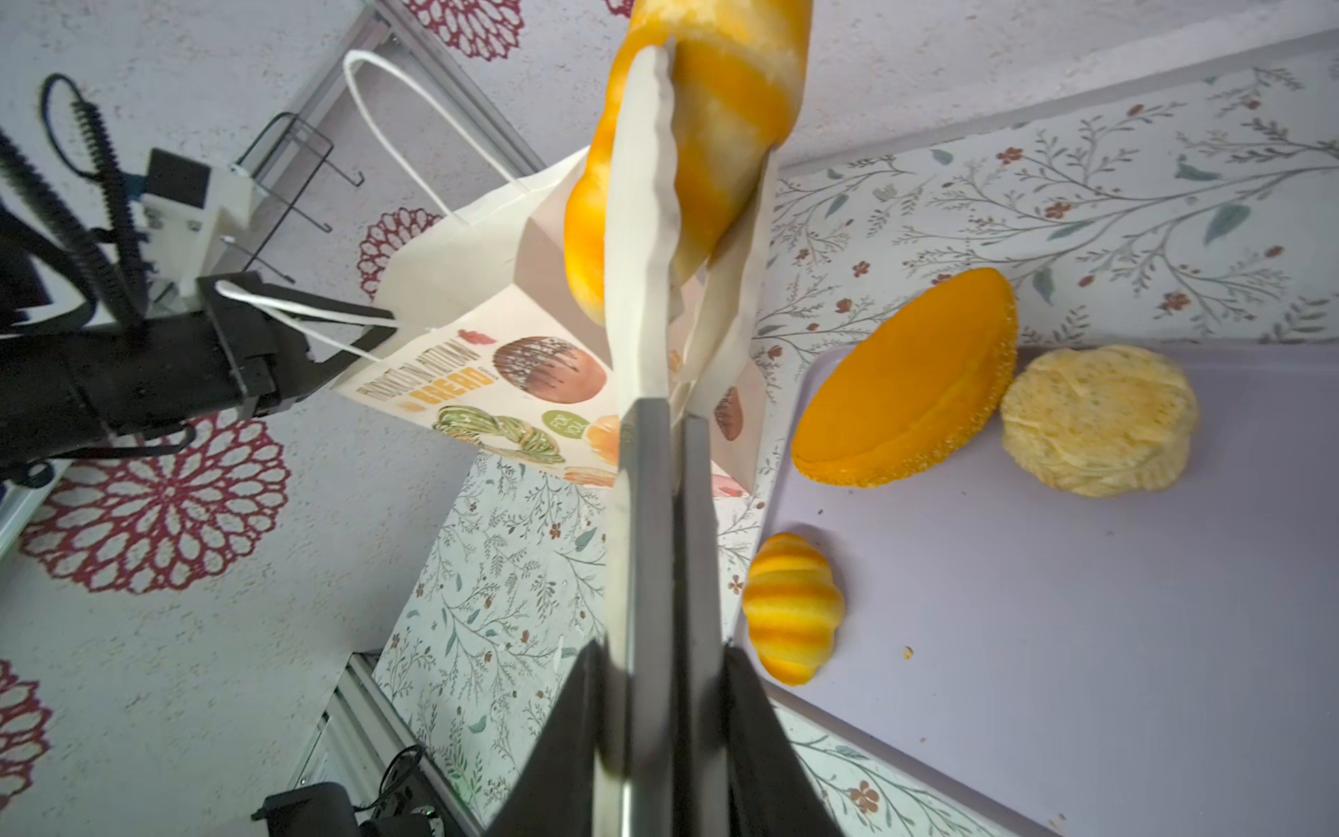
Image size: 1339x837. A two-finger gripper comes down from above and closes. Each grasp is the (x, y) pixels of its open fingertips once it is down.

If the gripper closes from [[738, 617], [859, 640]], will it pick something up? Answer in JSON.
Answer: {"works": true}

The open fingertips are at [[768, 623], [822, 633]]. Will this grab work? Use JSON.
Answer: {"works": false, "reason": "too_narrow"}

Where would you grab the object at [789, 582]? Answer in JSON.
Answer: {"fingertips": [[739, 601], [860, 596]]}

